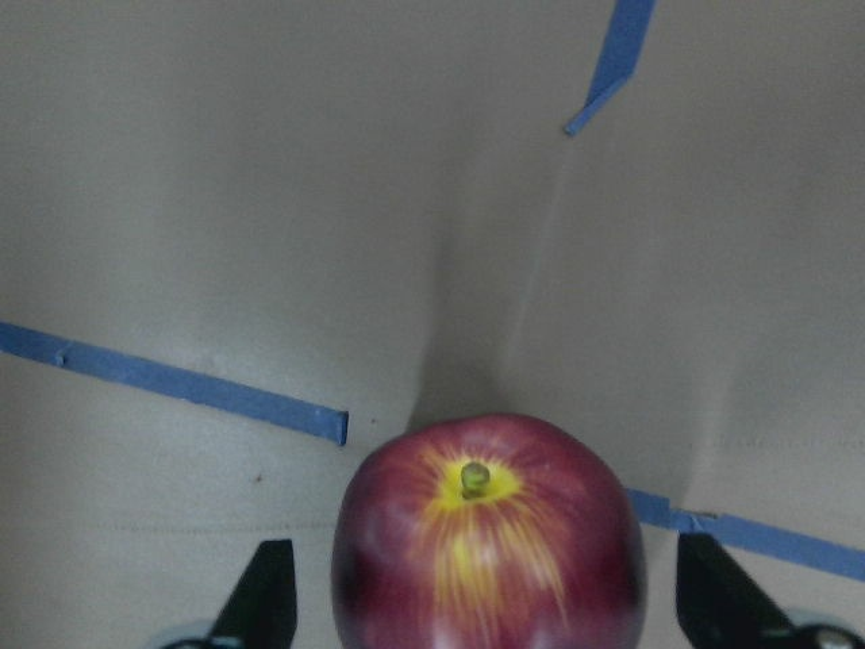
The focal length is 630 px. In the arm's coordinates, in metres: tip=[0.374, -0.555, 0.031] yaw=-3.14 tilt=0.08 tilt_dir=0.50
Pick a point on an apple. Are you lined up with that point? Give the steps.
Apple: pixel (488, 533)
Going straight down, the gripper lands at: (481, 494)
Gap right in the picture ≈ 0.002 m
Gap up in the picture ≈ 0.020 m (measured parallel to the ground, though from here the point appears below the landing spot)
Picture right, in the arm's axes = (cos(yaw), sin(yaw)) = (cos(-3.14), sin(-3.14)) = (-1.000, -0.002)
Picture up, in the arm's axes = (-sin(yaw), cos(yaw)) = (0.002, -1.000)
Move = gap right × picture right + gap up × picture up = 0.002 × (-1.000, -0.002) + 0.020 × (0.002, -1.000) = (-0.002, -0.020) m
Target = tip + move = (0.374, -0.555) + (-0.002, -0.020) = (0.372, -0.575) m
Distance to move = √((-0.002)² + (-0.020)²) = 0.02010 m
Lined up (within 0.02 m)? 0.02010 ≥ 0.02, so no
